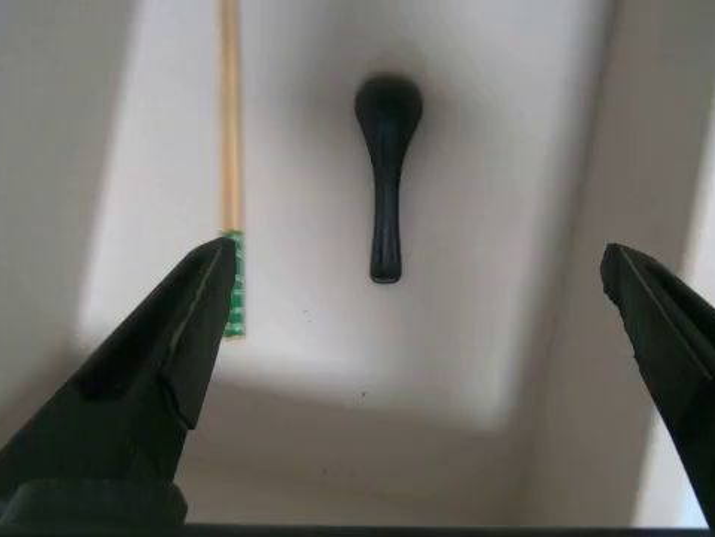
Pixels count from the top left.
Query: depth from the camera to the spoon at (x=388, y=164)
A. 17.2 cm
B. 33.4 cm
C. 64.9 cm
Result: B. 33.4 cm
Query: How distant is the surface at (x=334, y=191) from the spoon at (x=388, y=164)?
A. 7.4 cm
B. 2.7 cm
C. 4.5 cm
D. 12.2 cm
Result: C. 4.5 cm
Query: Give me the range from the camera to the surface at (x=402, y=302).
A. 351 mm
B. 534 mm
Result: A. 351 mm
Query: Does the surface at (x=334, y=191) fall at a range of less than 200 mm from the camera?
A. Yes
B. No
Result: B. No
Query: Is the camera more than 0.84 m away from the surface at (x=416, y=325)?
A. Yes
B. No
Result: B. No
